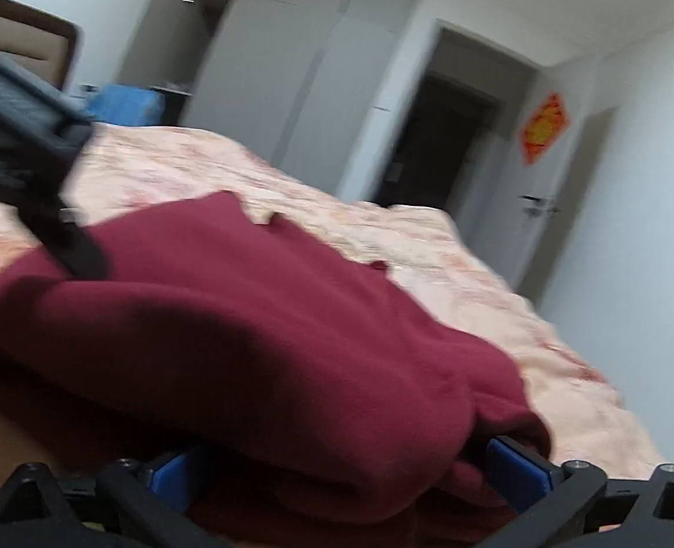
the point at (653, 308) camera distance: 1.41 m
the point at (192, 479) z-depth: 0.10 m
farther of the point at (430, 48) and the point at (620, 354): The point at (430, 48)
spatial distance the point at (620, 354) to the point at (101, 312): 1.92 m
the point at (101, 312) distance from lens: 0.12 m
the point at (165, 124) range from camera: 3.03 m
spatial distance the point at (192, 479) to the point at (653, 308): 1.85 m
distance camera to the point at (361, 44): 2.74 m
